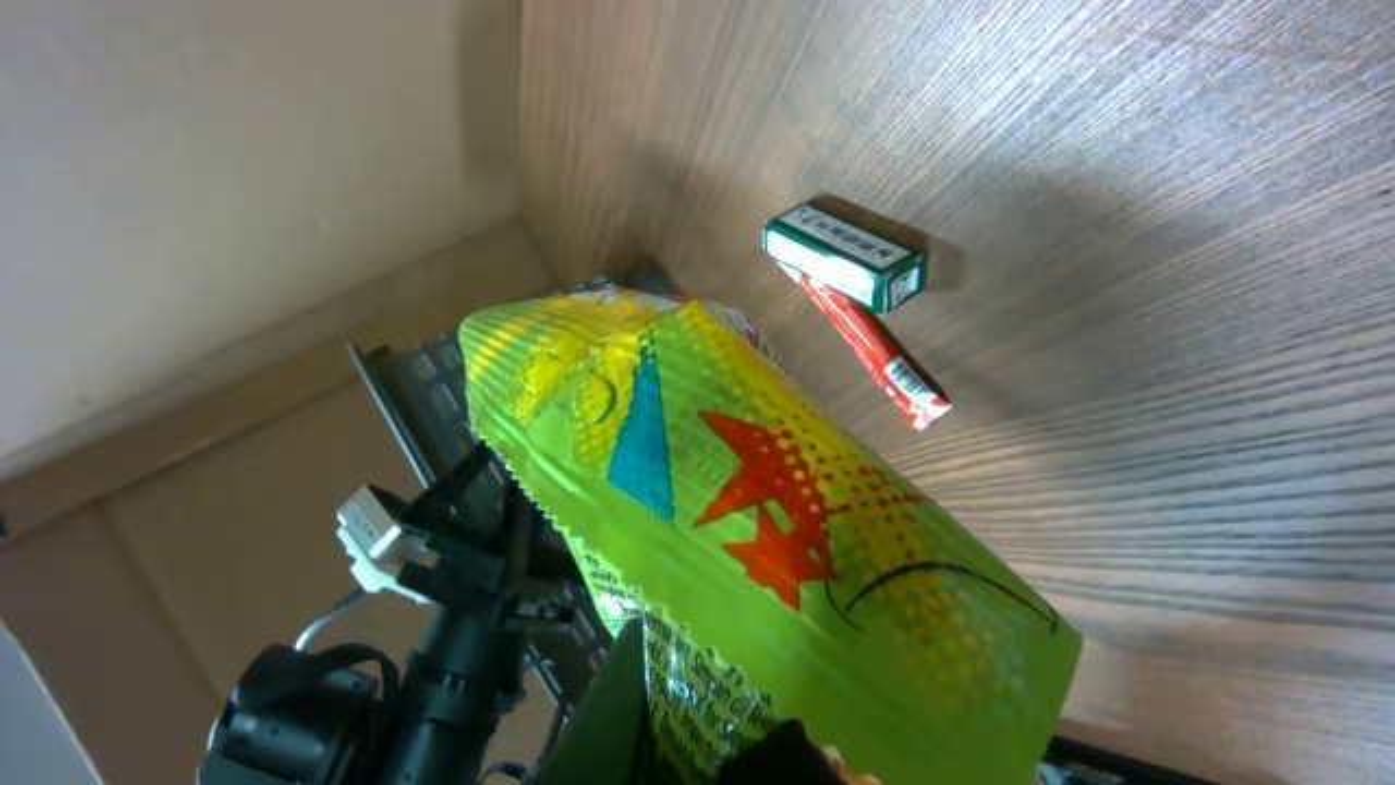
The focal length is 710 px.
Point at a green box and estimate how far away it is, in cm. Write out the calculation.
Pixel: (816, 243)
Edge pixels: (765, 227), (920, 291)
Span in pixels = sqrt((920 - 765)^2 + (291 - 227)^2) = 168 px
Physical span ≈ 9.9 cm
Depth = focal length * physical span / span in pixels = 710 * 9.9 / 168 = 41.8 cm
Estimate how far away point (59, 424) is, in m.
0.802
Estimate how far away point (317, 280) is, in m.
0.852
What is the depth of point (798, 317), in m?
0.508
